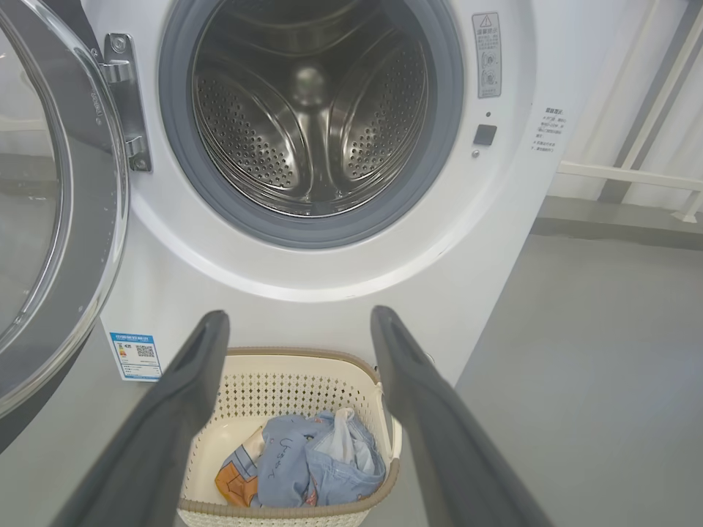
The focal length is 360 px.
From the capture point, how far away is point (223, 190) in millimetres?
413

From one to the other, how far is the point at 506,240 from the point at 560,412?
39.6 cm

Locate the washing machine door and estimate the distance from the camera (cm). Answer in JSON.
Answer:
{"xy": [87, 219], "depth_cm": 26.1}

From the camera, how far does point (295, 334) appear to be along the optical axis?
1.742 ft

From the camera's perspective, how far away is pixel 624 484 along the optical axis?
0.576 metres

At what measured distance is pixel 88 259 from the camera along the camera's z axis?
0.834 feet

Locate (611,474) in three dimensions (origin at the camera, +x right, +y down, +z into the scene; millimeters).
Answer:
(400, 327, 588)

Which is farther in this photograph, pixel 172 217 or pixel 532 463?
pixel 532 463

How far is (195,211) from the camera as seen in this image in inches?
16.70

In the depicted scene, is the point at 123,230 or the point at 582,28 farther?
the point at 582,28

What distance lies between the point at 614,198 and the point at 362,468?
1560 mm

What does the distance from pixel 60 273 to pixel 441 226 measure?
0.412m

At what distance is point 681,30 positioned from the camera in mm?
1123

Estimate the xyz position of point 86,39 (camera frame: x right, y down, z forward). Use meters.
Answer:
(-0.231, -0.196, 0.277)

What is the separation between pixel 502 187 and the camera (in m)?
0.443

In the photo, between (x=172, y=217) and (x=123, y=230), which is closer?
(x=123, y=230)

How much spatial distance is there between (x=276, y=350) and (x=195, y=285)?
0.152 m

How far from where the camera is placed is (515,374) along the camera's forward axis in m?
0.744
